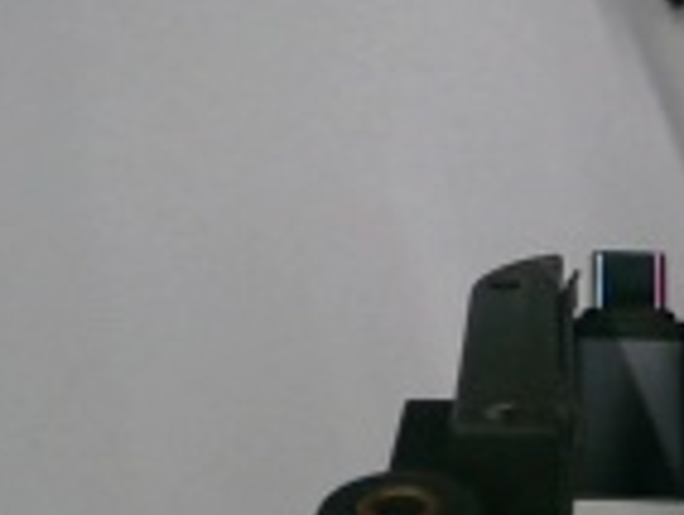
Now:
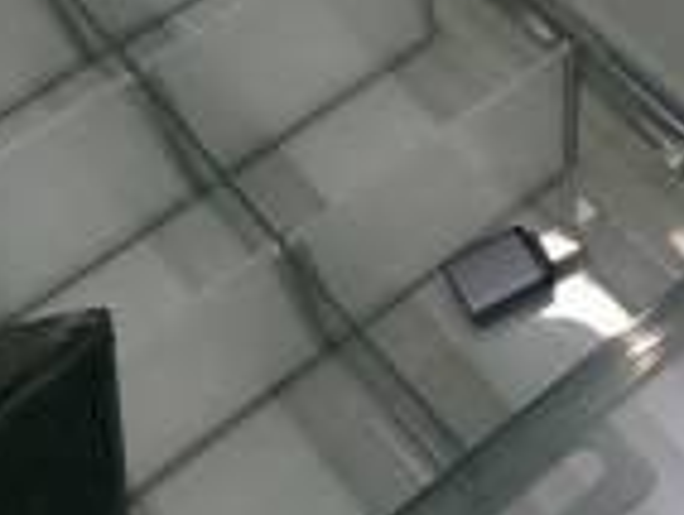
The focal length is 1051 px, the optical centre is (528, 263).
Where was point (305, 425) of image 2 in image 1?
out of view
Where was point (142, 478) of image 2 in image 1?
out of view
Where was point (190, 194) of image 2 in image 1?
out of view
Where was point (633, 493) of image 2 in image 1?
out of view
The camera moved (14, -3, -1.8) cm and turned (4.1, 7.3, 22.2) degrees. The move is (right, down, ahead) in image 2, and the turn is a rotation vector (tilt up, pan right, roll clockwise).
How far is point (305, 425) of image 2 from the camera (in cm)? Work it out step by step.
In image 1: out of view, so can't triangulate
Depth by eye ≈ 20.1 cm
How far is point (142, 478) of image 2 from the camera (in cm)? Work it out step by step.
In image 1: out of view, so can't triangulate
Depth by eye ≈ 19.4 cm
